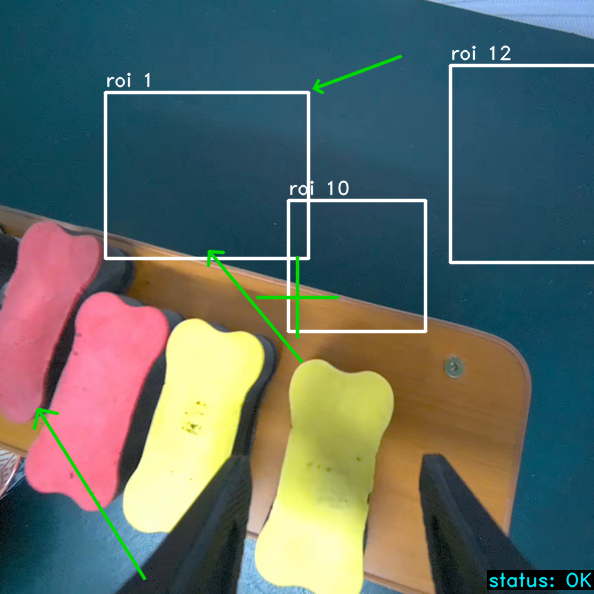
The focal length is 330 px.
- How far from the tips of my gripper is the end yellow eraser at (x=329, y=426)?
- 0.9 inches
